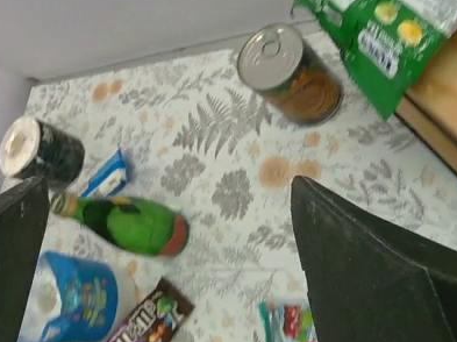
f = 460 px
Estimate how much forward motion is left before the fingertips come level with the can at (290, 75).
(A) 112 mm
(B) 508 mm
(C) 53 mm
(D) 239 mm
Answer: D
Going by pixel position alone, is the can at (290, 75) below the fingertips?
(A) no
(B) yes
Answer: A
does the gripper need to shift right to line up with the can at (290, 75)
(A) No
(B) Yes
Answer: B
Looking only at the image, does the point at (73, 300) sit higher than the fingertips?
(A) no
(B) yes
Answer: A
